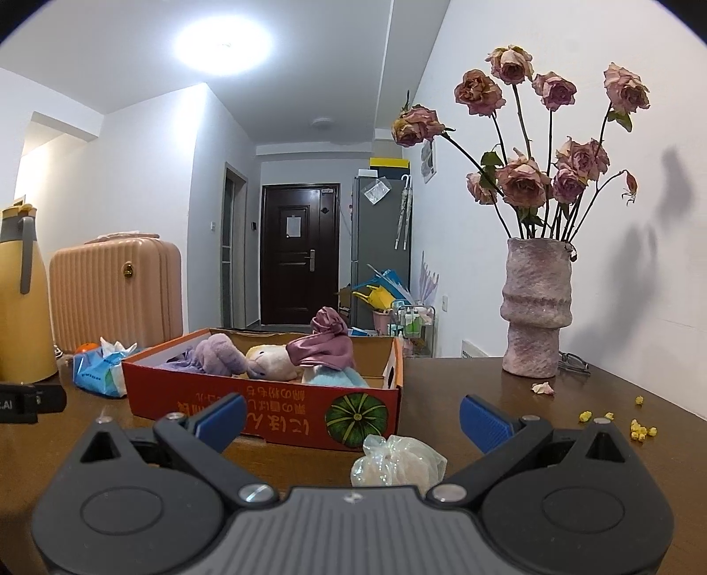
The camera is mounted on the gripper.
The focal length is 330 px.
Where in the image do you see a pink satin scrunchie, and how far from the camera (in m)? Not visible? Then just say None.
Answer: [324, 344], 0.34 metres
Ranking pixel [455, 416] and pixel [332, 242] by distance from the camera, which comes out farther?
Answer: pixel [332, 242]
Where in the image do you see the table, and how far from the camera (in m)? Not visible? Then just say None.
Answer: [453, 387], 0.49 metres
In this picture, how far from the camera is pixel [202, 174], in m? Number only.
Answer: 2.66
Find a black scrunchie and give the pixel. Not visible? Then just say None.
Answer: None
Locate the cream plush and estimate the distance from the camera (m). Not visible? Then just say None.
Answer: [269, 364], 0.40 metres
